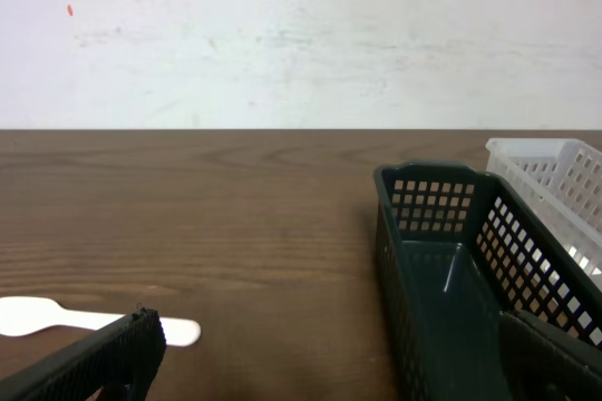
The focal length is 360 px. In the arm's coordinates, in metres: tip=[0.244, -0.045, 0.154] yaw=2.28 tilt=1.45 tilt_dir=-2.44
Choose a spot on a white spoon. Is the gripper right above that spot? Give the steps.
White spoon: at (16, 316)
Where the gripper would land: below the image
Gap right in the image ≈ -0.222 m
Gap up in the image ≈ 0.119 m
Image right, in the arm's axes = (cos(yaw), sin(yaw)) = (cos(2.28), sin(2.28)) = (-0.651, 0.759)
Image up, in the arm's axes = (-sin(yaw), cos(yaw)) = (-0.759, -0.651)
Move = gap right × image right + gap up × image up = -0.222 × (-0.651, 0.759) + 0.119 × (-0.759, -0.651) = (0.054, -0.246) m
Target = tip + move = (0.244, -0.045) + (0.054, -0.246) = (0.298, -0.291) m
Length of the move = √(0.054² + (-0.246)²) = 0.252 m
Lined up (within 0.02 m)? 0.252 ≥ 0.02, so no
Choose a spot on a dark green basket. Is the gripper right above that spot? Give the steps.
Dark green basket: at (474, 262)
Where the gripper would land: below the image
Gap right in the image ≈ 0.165 m
Gap up in the image ≈ 0.213 m
Image right, in the arm's axes = (cos(yaw), sin(yaw)) = (cos(2.28), sin(2.28)) = (-0.651, 0.759)
Image up, in the arm's axes = (-sin(yaw), cos(yaw)) = (-0.759, -0.651)
Move = gap right × image right + gap up × image up = 0.165 × (-0.651, 0.759) + 0.213 × (-0.759, -0.651) = (-0.269, -0.013) m
Target = tip + move = (0.244, -0.045) + (-0.269, -0.013) = (-0.025, -0.058) m
Length of the move = √((-0.269)² + (-0.013)²) = 0.269 m
Lined up (within 0.02 m)? 0.269 ≥ 0.02, so no
